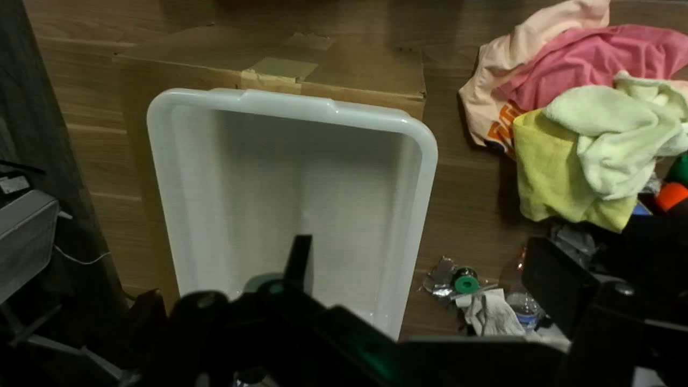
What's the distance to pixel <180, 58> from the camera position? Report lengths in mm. 446mm, roughly.
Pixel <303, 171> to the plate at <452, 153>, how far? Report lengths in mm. I can't see the plate here.
